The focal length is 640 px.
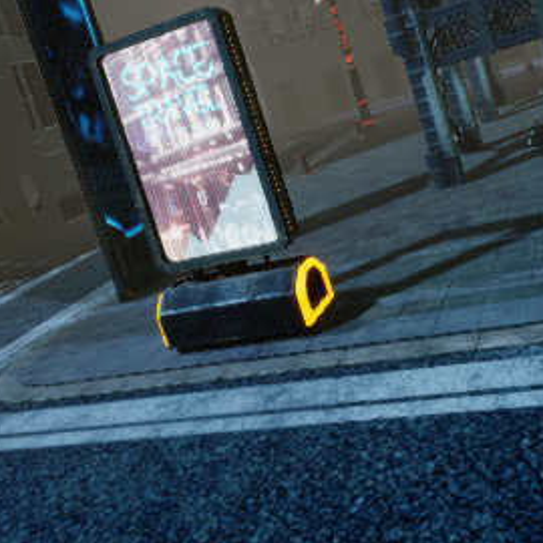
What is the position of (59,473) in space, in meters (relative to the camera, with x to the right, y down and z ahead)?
(-1.69, 1.55, 6.01)

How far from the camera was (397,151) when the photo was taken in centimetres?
1569

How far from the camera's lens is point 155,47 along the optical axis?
5106cm

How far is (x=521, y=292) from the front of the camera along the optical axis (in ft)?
19.4

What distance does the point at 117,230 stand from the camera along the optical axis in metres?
10.3

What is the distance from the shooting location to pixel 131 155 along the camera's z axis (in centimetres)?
708

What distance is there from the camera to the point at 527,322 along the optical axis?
5360mm

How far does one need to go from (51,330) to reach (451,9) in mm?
7900

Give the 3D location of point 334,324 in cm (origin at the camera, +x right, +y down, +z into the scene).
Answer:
(67, 47, 674)

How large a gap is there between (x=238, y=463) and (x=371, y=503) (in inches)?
49.5

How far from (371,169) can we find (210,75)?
146ft

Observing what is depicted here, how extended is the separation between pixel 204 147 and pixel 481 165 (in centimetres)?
3317

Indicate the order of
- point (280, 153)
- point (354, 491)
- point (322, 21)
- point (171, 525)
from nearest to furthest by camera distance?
point (354, 491) < point (171, 525) < point (280, 153) < point (322, 21)

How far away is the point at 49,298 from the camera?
1277cm

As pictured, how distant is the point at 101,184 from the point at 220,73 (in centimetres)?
5229

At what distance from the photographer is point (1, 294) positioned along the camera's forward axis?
14.8 m

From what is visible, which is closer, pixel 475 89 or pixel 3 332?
pixel 3 332

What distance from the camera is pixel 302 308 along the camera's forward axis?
21.6 ft

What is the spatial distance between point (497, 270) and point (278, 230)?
89.9 inches

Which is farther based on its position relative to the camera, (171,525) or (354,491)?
(171,525)

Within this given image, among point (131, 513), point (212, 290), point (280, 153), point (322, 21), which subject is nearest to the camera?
point (131, 513)

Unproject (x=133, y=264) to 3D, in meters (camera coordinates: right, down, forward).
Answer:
(-2.08, -0.23, 10.48)

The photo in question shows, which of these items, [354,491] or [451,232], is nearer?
[354,491]
